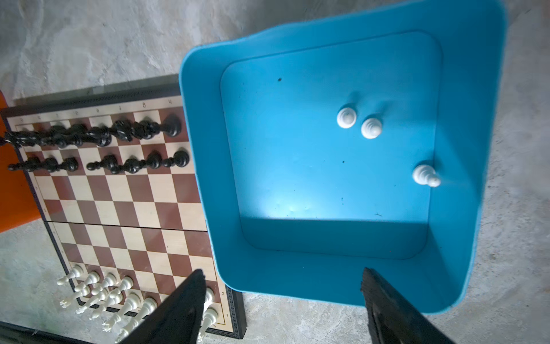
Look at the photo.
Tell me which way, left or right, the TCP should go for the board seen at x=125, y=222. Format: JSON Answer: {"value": "left"}
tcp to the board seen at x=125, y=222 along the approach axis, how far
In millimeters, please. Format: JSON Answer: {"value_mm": 127}
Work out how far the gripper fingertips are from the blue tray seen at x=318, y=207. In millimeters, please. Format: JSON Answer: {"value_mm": 106}
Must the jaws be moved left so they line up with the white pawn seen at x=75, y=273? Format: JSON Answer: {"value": true}
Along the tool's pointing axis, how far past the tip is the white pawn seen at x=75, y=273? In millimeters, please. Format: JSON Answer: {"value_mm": 127}
